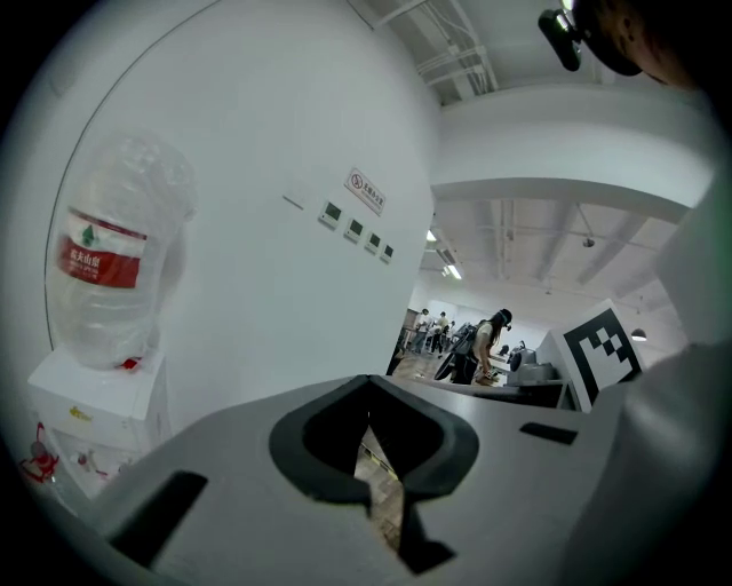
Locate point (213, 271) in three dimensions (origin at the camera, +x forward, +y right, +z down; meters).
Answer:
(0.410, -0.450, -0.062)

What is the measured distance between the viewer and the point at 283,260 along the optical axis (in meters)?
0.561

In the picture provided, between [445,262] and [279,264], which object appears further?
[445,262]

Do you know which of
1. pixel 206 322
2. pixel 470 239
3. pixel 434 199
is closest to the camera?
pixel 206 322

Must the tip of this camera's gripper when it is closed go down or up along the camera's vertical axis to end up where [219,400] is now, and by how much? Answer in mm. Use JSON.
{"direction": "down", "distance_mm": 330}

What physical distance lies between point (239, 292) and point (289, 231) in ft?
0.862

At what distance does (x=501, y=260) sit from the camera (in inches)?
157.55

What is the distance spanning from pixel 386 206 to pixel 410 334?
4466 millimetres

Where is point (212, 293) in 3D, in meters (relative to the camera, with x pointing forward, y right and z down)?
(0.416, -0.459, 0.002)

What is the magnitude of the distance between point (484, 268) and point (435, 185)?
4723 mm

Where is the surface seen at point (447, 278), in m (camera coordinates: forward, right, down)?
(5.081, 2.531, -0.443)

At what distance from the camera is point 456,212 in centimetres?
314.4

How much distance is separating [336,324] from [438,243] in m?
4.145

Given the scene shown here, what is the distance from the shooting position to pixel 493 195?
104.2 centimetres

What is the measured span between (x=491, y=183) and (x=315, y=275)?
4.371 feet

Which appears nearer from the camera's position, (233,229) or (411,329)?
(233,229)

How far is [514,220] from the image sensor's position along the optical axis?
2.605 m

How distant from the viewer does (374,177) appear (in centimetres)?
77.2

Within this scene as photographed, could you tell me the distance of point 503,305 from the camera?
4.606m

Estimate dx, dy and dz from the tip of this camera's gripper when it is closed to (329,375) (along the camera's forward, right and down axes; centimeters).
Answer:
(69.9, -19.0, 36.3)

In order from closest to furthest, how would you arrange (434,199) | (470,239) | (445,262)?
1. (434,199)
2. (470,239)
3. (445,262)

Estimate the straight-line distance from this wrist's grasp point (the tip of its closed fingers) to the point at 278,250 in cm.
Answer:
56.4

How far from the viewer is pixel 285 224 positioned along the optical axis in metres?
0.539

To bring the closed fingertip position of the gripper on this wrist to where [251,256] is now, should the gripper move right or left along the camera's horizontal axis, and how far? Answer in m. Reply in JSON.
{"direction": "left", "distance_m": 0.372}

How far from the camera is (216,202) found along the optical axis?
0.373m

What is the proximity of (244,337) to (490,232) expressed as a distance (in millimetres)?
4442

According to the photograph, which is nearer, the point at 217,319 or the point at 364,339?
the point at 217,319
